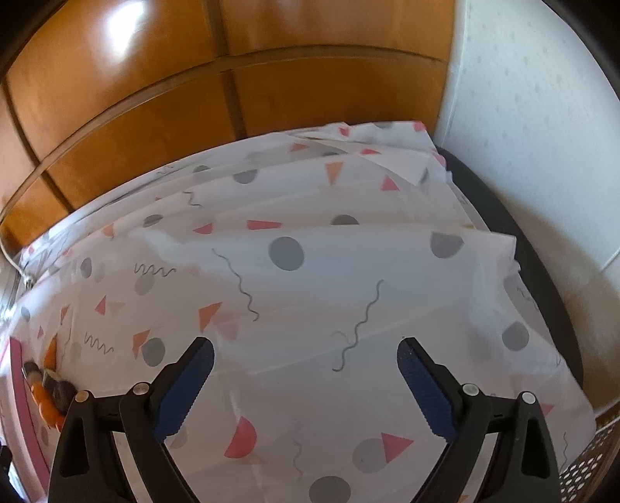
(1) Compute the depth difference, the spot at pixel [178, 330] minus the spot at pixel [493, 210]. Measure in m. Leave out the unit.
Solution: -0.066
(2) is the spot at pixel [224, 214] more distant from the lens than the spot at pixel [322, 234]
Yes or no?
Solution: Yes
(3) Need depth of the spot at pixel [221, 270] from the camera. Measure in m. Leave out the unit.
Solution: 0.227
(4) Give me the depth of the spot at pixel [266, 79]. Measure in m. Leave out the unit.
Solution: 0.260
